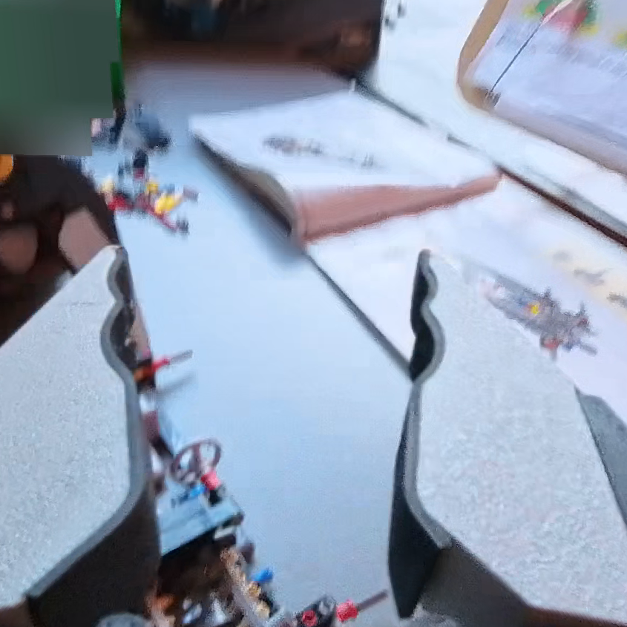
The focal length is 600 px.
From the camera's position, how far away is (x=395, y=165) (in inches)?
20.64

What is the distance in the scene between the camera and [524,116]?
0.475m

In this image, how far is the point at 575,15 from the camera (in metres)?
0.468

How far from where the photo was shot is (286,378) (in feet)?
1.141

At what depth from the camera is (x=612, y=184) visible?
0.539 metres

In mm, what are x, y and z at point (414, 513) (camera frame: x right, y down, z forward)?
(12, 24, 73)

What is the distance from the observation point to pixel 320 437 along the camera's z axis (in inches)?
12.33

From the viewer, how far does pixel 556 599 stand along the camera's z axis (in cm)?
6.5

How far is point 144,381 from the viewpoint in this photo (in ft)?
1.103

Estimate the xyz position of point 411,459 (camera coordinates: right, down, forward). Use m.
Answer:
(0.013, 0.019, 0.081)

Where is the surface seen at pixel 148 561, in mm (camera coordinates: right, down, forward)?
(-22, 32, 77)

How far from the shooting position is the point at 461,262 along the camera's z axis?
1.425 ft
